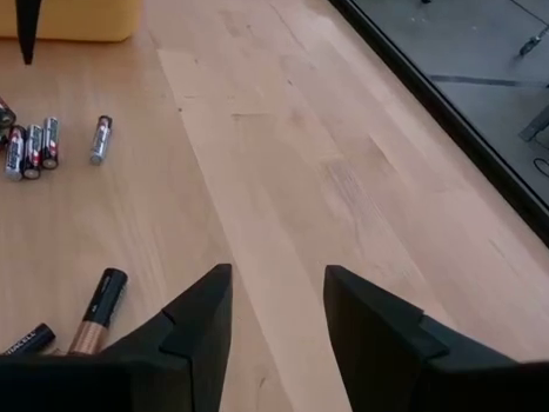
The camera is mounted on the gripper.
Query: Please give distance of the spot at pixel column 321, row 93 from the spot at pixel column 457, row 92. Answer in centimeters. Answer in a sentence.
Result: In the real scene, the spot at pixel column 321, row 93 and the spot at pixel column 457, row 92 are separated by 249.8 cm, point to point.
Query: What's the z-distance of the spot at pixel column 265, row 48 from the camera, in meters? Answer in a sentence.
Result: The distance between the lens and the spot at pixel column 265, row 48 is 0.435 m.
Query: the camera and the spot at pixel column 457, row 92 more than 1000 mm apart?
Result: yes
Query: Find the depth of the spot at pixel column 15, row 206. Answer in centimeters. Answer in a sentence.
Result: In this image, the depth of the spot at pixel column 15, row 206 is roughly 21.9 cm.
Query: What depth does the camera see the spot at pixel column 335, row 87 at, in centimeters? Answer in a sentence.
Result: The depth of the spot at pixel column 335, row 87 is 42.8 cm.
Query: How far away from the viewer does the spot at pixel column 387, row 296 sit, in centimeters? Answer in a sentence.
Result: The estimated depth of the spot at pixel column 387, row 296 from the camera is 8.6 cm.
